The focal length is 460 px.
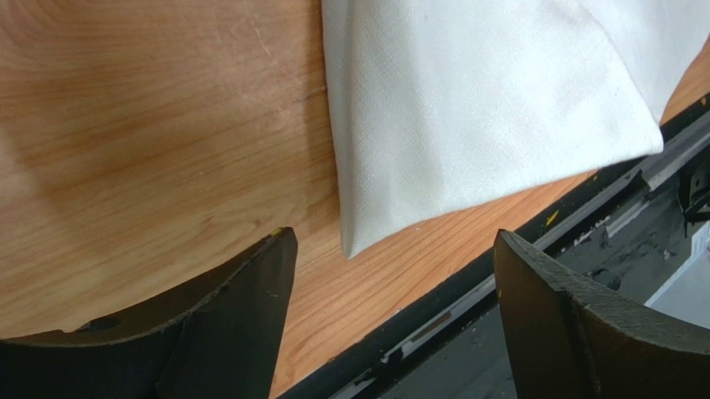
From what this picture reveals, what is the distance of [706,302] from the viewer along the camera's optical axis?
0.459 m

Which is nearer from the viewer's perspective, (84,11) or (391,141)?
(84,11)

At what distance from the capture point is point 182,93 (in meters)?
0.148

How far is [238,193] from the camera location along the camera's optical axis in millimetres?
167

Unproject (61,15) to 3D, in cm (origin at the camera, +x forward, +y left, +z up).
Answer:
(12.7, 7.9, 5.0)

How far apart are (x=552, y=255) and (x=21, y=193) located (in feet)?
0.886

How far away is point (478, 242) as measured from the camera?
243 millimetres

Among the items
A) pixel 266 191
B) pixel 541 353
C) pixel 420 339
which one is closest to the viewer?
pixel 541 353

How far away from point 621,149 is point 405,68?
0.150 meters

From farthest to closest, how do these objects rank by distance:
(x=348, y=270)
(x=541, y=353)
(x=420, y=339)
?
(x=420, y=339) → (x=348, y=270) → (x=541, y=353)

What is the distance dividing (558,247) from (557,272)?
0.208 meters

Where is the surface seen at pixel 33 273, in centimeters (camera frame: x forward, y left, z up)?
(14.4, 9.5, -2.2)

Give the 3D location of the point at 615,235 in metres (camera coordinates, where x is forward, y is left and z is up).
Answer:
(0.315, -0.191, -0.026)

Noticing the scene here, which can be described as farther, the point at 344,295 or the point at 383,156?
the point at 344,295

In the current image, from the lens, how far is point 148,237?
157mm

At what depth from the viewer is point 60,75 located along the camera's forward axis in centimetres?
13.1

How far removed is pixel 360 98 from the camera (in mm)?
175

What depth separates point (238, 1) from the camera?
0.147 meters

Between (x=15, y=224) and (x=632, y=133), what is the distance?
0.279 meters

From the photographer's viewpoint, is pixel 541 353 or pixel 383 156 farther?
pixel 383 156

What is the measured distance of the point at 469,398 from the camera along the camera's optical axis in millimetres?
275

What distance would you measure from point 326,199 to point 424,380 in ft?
0.426
